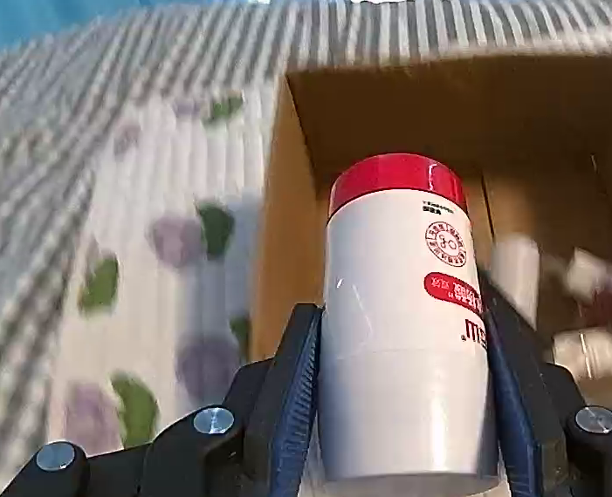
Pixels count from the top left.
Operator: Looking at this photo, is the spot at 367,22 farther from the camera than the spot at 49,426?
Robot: yes
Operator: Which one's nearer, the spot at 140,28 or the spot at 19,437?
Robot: spot at 19,437
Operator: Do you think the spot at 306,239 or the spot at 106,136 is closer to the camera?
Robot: spot at 306,239
